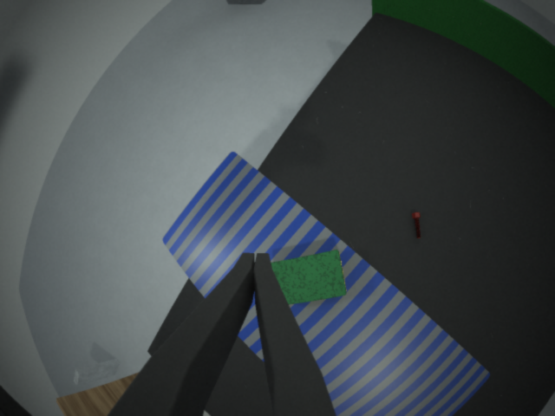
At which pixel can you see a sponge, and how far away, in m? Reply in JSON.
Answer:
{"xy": [310, 277], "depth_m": 0.327}

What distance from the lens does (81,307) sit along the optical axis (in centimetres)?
171.9

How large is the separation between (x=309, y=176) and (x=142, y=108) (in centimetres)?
236.7

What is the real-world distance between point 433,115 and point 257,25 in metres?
2.24

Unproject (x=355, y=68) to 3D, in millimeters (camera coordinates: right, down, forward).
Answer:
(166, -298, 423)

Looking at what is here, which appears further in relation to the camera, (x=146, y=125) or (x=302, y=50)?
(x=146, y=125)

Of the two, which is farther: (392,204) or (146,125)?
(146,125)

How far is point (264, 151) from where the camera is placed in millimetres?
1448

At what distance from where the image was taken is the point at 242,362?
1.172 feet

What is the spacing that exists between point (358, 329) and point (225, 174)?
1.209 feet

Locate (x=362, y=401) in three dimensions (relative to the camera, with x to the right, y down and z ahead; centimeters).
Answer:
(14.4, 32.7, 28.3)

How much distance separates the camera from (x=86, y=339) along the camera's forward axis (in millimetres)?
1626

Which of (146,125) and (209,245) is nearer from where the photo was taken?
(209,245)

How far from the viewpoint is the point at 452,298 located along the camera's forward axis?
285 mm

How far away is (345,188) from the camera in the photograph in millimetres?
377

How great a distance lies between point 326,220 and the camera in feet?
1.23

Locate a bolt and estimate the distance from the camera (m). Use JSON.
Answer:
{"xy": [417, 224], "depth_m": 0.322}

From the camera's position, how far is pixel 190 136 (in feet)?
5.49

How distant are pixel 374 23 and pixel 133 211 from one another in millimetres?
1980
